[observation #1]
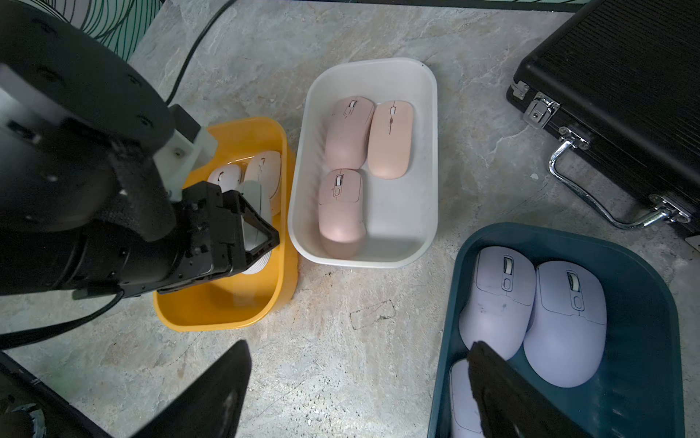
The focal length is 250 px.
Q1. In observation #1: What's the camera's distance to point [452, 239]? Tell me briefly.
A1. It's about 0.303 meters away.

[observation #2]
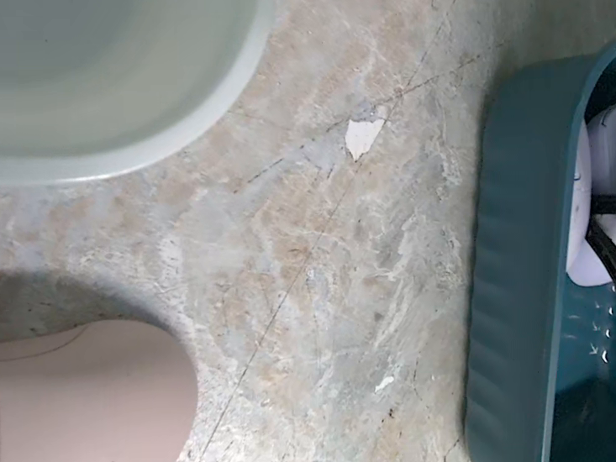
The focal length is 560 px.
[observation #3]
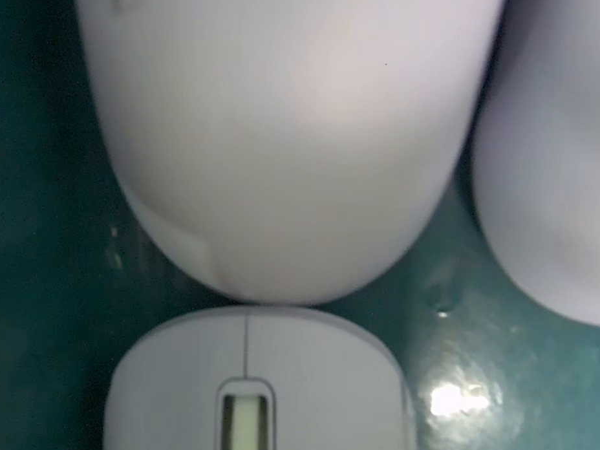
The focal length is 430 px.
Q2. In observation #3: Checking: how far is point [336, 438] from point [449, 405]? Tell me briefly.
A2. Somewhere around 0.034 meters.

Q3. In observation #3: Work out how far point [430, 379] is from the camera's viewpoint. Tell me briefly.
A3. Looks like 0.094 meters.

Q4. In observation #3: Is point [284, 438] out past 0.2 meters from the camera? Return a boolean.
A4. False

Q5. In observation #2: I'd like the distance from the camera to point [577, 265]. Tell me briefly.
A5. It's 0.295 meters away.

